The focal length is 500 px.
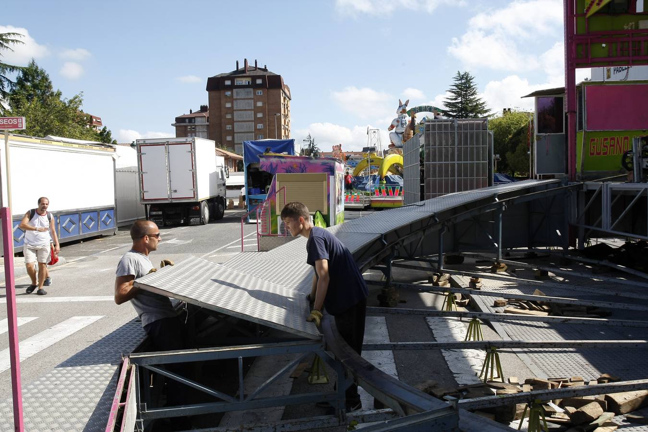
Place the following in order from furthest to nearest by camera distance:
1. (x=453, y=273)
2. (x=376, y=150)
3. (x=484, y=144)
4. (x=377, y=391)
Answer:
1. (x=376, y=150)
2. (x=484, y=144)
3. (x=453, y=273)
4. (x=377, y=391)

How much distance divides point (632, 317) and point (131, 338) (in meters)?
7.32

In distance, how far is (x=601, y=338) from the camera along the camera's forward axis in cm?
689

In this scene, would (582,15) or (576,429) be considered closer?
(576,429)

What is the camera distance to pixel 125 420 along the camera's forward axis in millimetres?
3002

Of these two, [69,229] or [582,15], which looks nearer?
[582,15]

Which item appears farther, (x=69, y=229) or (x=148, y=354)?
(x=69, y=229)

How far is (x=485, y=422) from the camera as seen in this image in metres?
2.80

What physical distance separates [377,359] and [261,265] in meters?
1.87

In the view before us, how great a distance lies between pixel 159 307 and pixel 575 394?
3.40 meters

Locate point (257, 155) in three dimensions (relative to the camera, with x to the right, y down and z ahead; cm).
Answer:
(-319, -292, 2400)

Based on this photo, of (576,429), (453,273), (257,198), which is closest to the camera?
(576,429)

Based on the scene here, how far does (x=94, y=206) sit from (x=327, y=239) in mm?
17743

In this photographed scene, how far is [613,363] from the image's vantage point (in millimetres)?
6004

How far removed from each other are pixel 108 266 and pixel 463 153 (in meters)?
11.1

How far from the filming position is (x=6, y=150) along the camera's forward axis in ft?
8.25

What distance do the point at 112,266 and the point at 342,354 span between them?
11212 millimetres

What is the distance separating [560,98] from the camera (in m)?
13.3

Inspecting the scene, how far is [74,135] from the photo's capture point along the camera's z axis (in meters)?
32.1

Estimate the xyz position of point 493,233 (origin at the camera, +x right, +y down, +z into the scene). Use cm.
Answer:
(390, 40, 1151)

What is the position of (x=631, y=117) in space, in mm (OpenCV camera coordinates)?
(7059, -2254, 11477)

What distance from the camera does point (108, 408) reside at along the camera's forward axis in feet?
10.3

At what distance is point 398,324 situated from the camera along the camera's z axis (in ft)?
25.7
